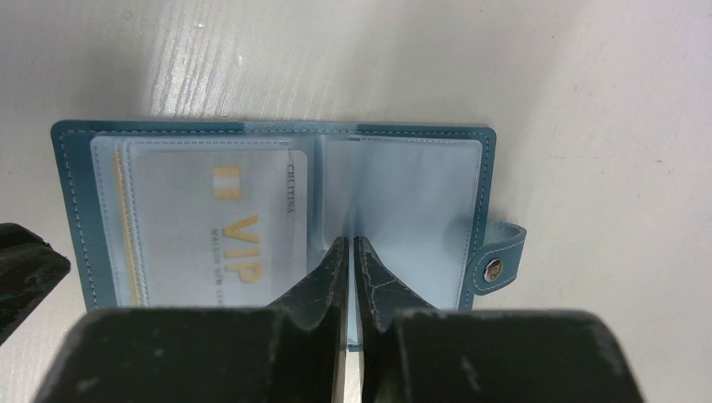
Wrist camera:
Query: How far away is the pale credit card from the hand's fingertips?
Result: 0.053 metres.
